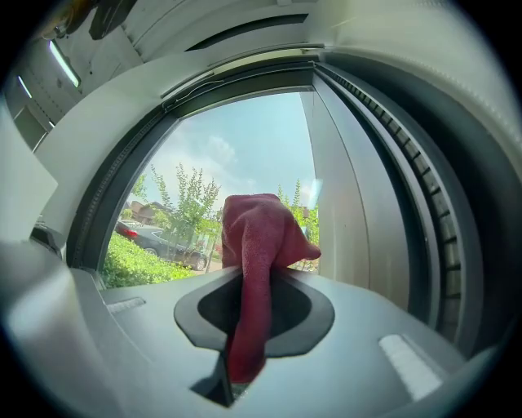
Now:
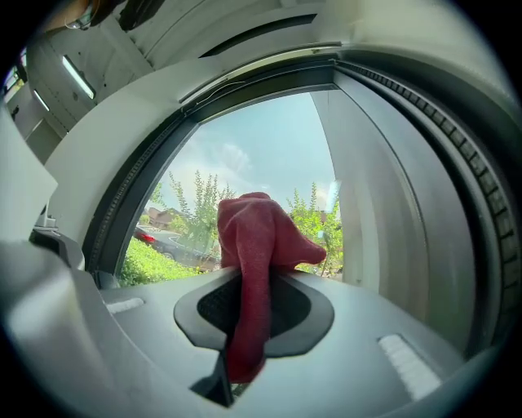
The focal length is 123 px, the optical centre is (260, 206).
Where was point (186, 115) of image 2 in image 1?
[166, 111]
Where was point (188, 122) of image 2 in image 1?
[169, 118]
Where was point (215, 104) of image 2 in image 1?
[196, 101]
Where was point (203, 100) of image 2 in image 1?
[184, 96]
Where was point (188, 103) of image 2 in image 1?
[170, 98]
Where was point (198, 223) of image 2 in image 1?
[181, 217]
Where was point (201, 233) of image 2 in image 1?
[185, 228]
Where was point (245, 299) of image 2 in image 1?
on the gripper
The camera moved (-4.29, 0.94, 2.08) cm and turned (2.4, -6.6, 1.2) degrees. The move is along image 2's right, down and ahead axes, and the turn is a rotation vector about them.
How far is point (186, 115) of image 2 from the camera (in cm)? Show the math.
Same point in image 1: (166, 111)
Lens distortion: too large to triangulate
Estimated depth ~ 46.4 cm
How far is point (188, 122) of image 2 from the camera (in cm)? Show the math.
Same point in image 1: (169, 118)
Lens distortion: too large to triangulate
Estimated depth ~ 48.9 cm
